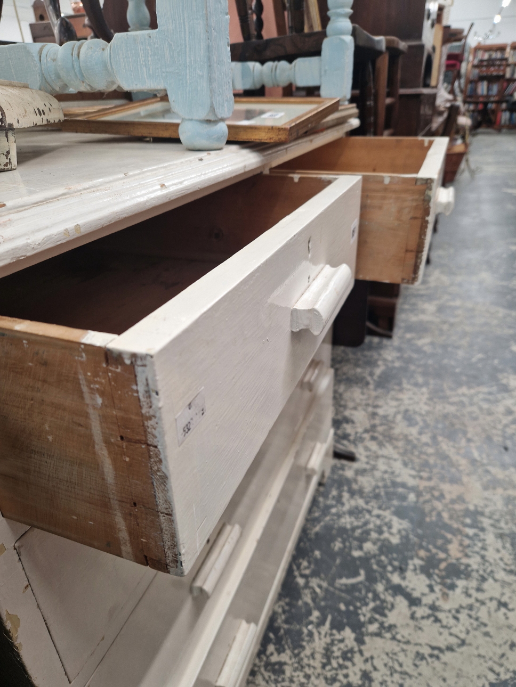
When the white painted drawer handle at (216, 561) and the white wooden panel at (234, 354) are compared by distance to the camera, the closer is the white wooden panel.
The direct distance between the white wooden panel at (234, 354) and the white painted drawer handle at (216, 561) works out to 12.3 inches.
